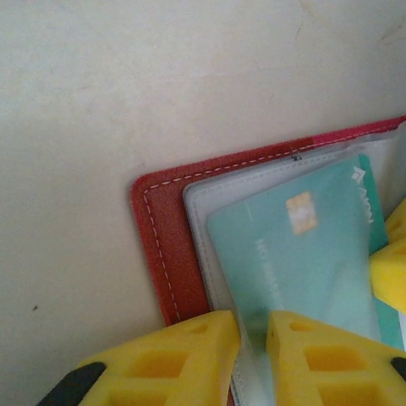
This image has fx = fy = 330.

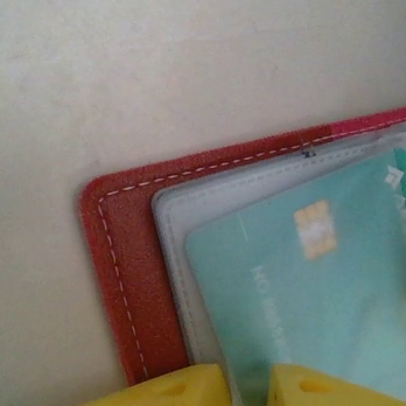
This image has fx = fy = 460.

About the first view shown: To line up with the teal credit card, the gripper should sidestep right.
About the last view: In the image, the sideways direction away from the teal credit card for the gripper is left.
